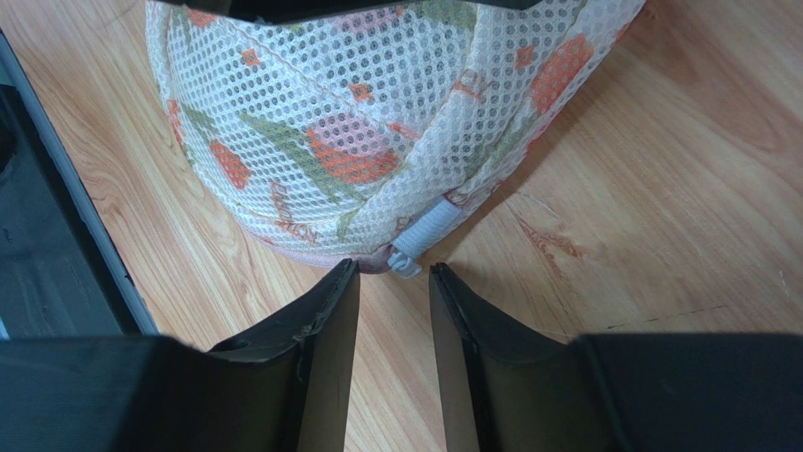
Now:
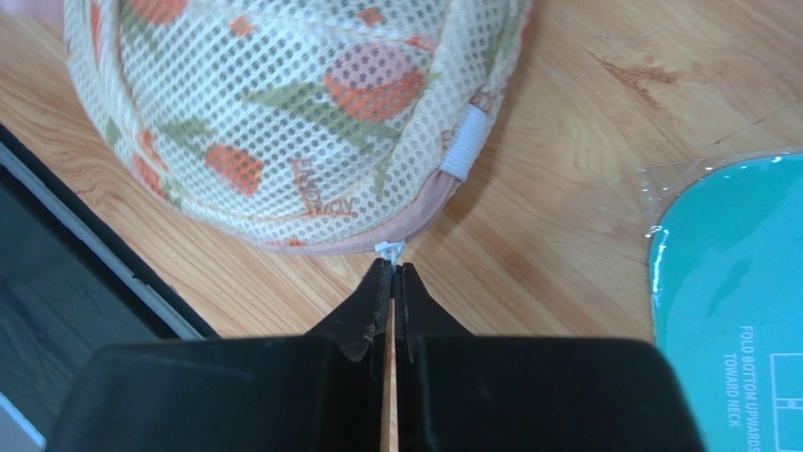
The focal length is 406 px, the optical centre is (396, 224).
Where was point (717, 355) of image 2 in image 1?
out of view
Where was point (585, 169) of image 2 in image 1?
hidden
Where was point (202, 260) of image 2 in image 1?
[168, 285]
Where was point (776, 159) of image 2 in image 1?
hidden
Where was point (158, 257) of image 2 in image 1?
[138, 271]
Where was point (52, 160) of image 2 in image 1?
[80, 166]
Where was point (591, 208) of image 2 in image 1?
hidden
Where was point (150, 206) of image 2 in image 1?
[140, 227]
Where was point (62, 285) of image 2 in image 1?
[67, 271]
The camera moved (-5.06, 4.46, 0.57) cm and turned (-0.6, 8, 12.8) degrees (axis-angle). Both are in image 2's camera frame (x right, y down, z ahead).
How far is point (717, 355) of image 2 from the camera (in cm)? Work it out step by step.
Match in image 1: out of view, so can't triangulate
Estimated depth ~ 14.1 cm
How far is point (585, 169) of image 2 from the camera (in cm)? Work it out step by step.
Match in image 1: hidden, so can't triangulate
Estimated depth ~ 14.5 cm
